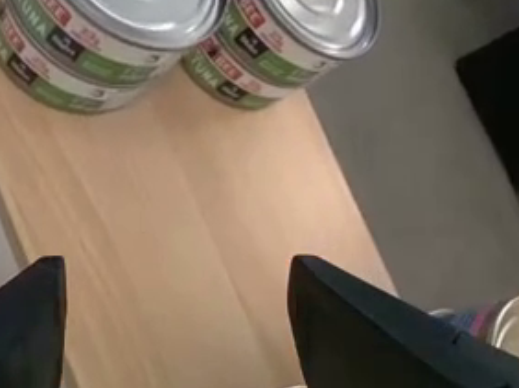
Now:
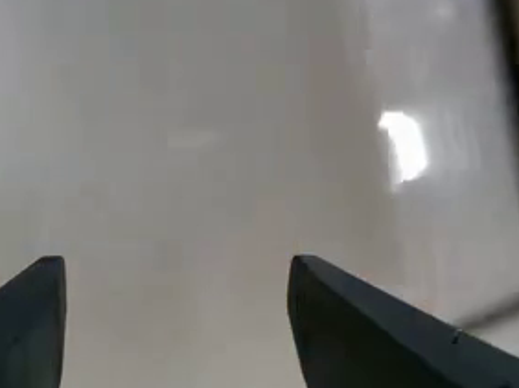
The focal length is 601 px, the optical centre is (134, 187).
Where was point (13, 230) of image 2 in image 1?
out of view
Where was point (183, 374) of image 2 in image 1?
out of view
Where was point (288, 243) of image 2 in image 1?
out of view
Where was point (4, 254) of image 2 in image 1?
out of view
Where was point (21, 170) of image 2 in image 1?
out of view
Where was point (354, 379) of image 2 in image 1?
on the gripper
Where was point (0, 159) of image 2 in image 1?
out of view
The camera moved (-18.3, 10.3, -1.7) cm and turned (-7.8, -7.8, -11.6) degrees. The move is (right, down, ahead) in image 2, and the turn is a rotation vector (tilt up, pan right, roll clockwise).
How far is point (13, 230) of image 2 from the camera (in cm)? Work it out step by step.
In image 1: out of view, so can't triangulate
Estimated depth ≈ 30.5 cm
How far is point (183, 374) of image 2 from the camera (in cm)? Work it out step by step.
In image 1: out of view, so can't triangulate
Estimated depth ≈ 33.5 cm
